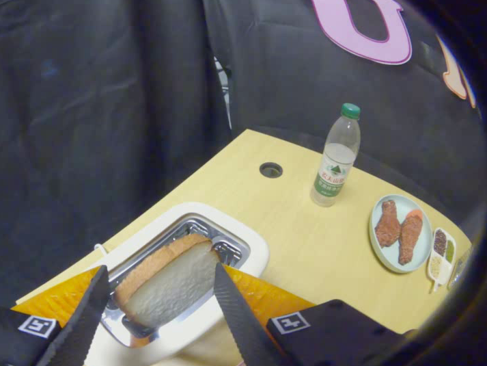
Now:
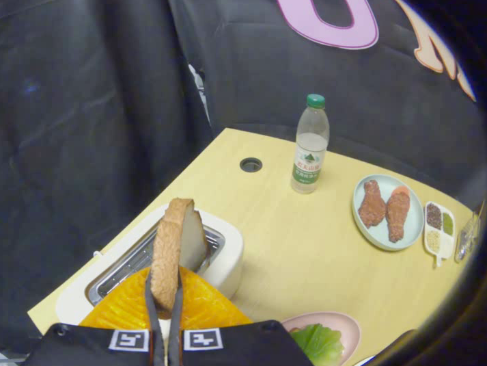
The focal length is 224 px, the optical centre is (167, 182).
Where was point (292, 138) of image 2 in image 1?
[317, 147]
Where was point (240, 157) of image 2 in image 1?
[260, 160]
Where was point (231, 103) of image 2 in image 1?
[255, 104]
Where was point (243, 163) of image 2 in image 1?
[263, 167]
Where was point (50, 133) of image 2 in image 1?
[63, 115]
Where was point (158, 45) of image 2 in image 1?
[188, 36]
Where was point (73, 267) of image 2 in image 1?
[72, 257]
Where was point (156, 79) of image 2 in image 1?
[182, 70]
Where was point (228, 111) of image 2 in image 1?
[251, 112]
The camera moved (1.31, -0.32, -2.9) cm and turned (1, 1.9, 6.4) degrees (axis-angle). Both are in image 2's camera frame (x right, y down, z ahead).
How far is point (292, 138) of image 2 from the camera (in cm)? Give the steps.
In image 1: (317, 147)
Lens distortion: too large to triangulate
Depth ≈ 58.3 cm
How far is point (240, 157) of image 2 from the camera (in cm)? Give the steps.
In image 1: (260, 160)
Lens distortion: too large to triangulate
Depth ≈ 55.4 cm
